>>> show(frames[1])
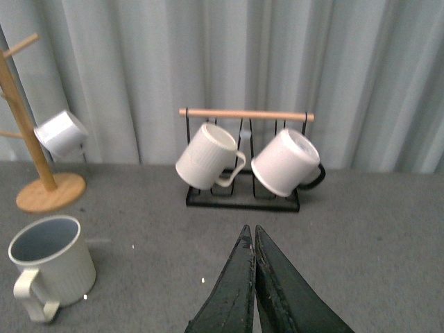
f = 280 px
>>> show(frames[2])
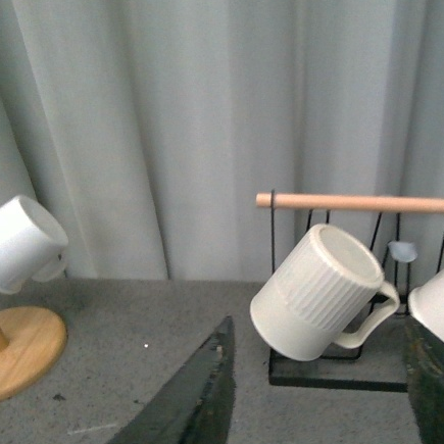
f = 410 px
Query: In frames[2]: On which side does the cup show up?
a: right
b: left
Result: a
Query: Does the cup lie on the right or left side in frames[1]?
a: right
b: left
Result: b
